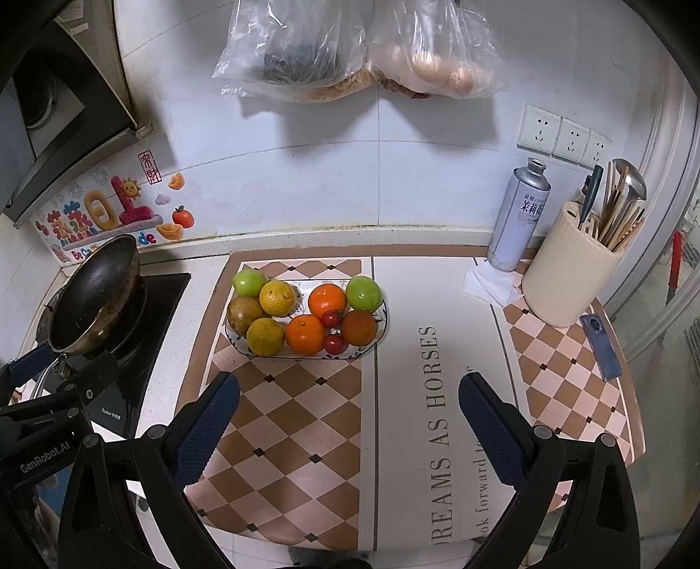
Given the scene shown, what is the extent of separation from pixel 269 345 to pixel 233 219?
0.326 m

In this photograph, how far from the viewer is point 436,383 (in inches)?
15.30

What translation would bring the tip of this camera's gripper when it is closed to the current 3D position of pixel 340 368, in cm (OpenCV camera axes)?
(-1.4, 7.5, 28.8)

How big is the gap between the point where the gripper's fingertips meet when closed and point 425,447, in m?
0.287

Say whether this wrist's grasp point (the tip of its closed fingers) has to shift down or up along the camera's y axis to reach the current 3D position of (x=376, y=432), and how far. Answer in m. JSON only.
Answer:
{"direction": "down", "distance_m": 0.155}

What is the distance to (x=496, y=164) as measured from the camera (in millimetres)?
422

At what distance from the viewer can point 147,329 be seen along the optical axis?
18.65 inches

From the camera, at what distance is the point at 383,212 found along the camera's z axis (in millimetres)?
538

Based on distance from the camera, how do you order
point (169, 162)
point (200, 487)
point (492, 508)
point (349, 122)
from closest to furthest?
point (492, 508), point (200, 487), point (349, 122), point (169, 162)

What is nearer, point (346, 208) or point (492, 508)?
point (492, 508)

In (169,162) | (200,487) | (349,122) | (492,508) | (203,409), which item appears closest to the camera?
(203,409)

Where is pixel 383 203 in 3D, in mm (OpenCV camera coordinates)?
(70, -188, 520)

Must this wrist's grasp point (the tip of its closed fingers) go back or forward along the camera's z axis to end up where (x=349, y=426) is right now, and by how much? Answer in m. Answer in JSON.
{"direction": "forward", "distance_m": 0.228}

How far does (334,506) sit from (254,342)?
265 millimetres

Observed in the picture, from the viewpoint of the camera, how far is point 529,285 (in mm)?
455

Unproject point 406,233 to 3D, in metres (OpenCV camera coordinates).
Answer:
(0.125, -0.137, 0.563)

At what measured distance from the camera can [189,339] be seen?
1.520 feet

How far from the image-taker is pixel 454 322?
45.4 centimetres

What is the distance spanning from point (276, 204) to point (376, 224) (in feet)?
0.709

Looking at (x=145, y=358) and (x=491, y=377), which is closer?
(x=491, y=377)

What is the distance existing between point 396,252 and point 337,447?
1.323 feet

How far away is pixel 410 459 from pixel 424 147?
0.503m

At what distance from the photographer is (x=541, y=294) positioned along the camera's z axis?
420 millimetres

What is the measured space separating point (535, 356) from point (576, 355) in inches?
4.38

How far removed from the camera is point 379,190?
0.496 meters

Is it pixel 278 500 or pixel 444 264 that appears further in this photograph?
pixel 444 264

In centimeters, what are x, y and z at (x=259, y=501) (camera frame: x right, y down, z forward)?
(-12.5, 28.7, 28.6)
